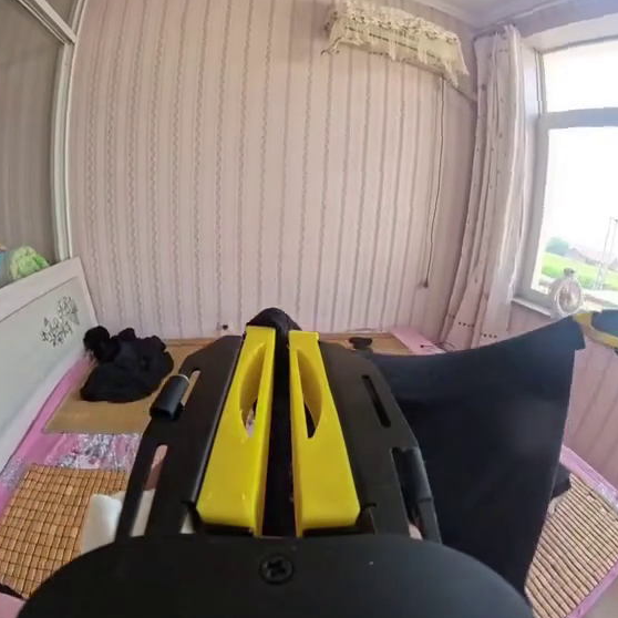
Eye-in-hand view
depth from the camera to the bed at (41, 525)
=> 0.62 m
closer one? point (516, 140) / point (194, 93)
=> point (194, 93)
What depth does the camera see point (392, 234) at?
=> 2.19 m
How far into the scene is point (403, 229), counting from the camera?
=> 2.21 m
